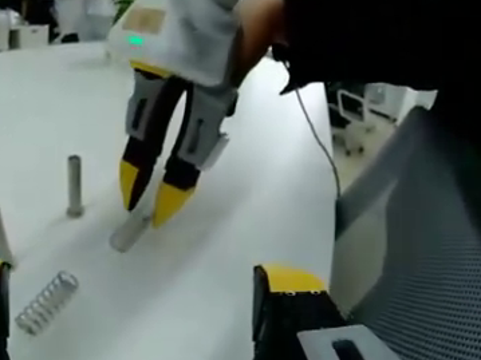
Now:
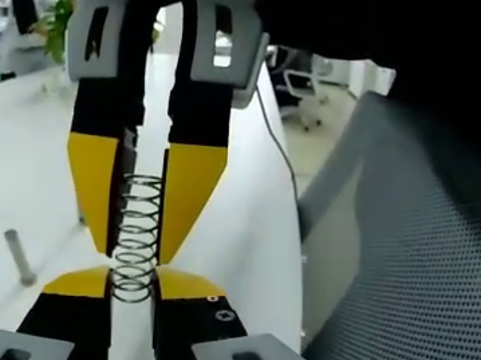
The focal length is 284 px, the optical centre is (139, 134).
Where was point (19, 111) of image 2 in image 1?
[80, 72]
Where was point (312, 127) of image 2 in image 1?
[354, 153]
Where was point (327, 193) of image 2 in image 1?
[365, 196]
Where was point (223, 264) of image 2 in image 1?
[262, 235]
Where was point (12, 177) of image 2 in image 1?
[70, 124]
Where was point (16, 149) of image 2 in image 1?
[76, 102]
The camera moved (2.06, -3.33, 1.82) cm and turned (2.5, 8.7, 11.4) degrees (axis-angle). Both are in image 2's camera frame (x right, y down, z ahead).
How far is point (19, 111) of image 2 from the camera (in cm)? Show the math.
Match in image 1: (80, 72)
Lens distortion: too large to triangulate
Depth ≈ 74.8 cm
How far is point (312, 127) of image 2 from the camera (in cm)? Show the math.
Match in image 1: (354, 153)
Lens distortion: too large to triangulate
Depth ≈ 297.8 cm
